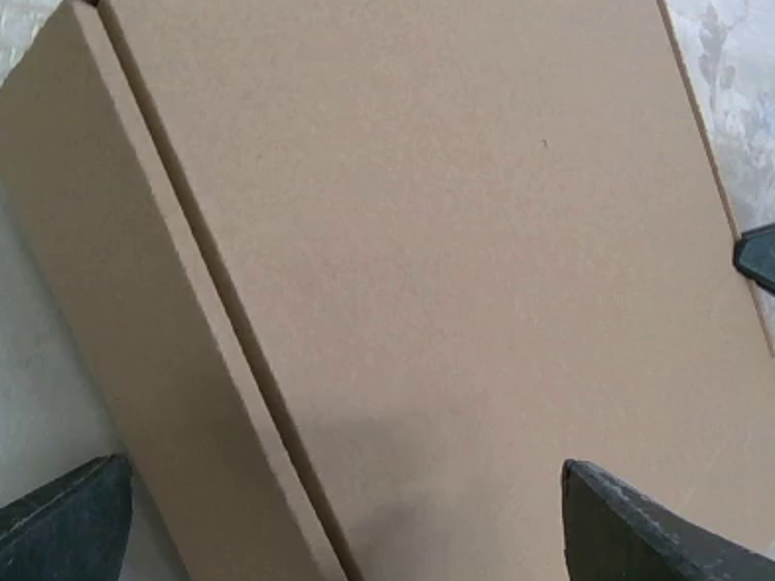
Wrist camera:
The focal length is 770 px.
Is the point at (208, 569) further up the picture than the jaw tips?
no
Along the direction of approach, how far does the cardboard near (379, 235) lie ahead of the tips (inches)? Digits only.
2.2
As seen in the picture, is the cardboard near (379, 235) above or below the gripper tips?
above
